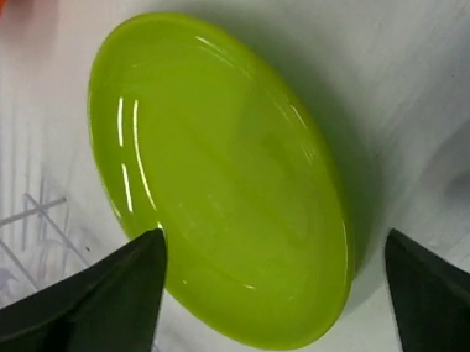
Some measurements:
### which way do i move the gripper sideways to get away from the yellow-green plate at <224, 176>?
right

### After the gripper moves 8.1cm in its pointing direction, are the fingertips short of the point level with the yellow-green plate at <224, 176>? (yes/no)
no

